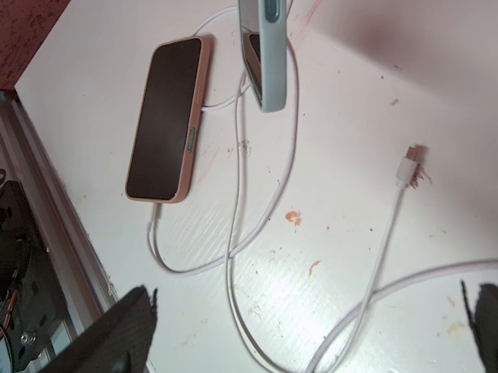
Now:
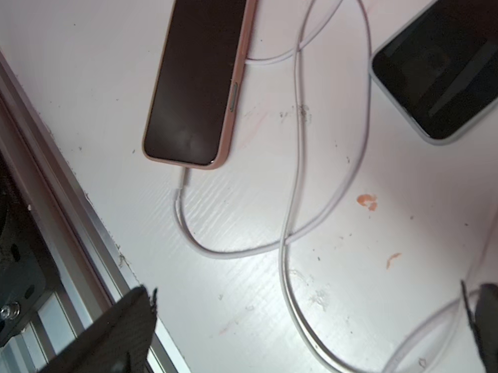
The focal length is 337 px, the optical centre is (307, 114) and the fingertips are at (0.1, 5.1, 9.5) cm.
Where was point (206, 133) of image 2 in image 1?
[170, 172]
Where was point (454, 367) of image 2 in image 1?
[363, 361]
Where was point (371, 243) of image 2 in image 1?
[296, 254]
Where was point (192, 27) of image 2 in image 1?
[162, 86]
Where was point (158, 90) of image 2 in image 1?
[137, 140]
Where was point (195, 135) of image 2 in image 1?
[162, 174]
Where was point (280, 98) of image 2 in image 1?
[227, 136]
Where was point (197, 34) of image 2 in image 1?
[165, 91]
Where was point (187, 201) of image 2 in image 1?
[159, 232]
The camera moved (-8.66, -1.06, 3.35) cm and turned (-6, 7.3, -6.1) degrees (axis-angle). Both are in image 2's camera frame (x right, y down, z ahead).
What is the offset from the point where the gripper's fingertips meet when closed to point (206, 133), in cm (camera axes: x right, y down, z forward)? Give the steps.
In image 1: (170, 172)
Lens distortion: small
With the camera's turn undone = (170, 172) rotated by (6, -7.3, 6.1) degrees = (115, 121)
Disparity in x = 115 − 206 = -91 px
Pixels from centre = 115 − 307 = -192 px
Depth = (focal length × move right − pixels from centre × move ahead) / disparity = (337 × (-8.66) − (-192) × 3.35) / (-91) = (-2918.42 − (-643.2)) / (-91) = -2275.22 / (-91) = 25.0 cm
Right of the camera = (x − centre x) × depth / focal length = (206 − 307) × 25.0 / 337 = -7.5 cm
Down from the camera = (y − centre y) × depth / focal length = (133 − 114) × 25.0 / 337 = 1.4 cm
Offset = (right, down, depth) − fingertips = (-7.5, 1.4, 25.0) − (0.1, 5.1, 9.5) = (-7.6, -3.7, 15.5) cm
Would the fingertips close on that exact spot? no
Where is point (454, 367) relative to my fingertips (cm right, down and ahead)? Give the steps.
In image 1: (363, 361)
Lens distortion: small
With the camera's turn undone = (363, 361) rotated by (6, -7.3, 6.1) degrees = (295, 311)
Disparity in x = 295 − 454 = -159 px
Pixels from centre = 295 − 307 = -12 px
Depth = (focal length × move right − pixels from centre × move ahead) / disparity = (337 × (-8.66) − (-12) × 3.35) / (-159) = (-2918.42 − (-40.2)) / (-159) = -2878.22 / (-159) = 18.1 cm
Right of the camera ≈ 7.9 cm
Down from the camera ≈ 12.8 cm
Offset = (right, down, depth) − fingertips = (7.9, 12.8, 18.1) − (0.1, 5.1, 9.5) = (7.8, 7.7, 8.6) cm
Would the fingertips close on that exact spot? no
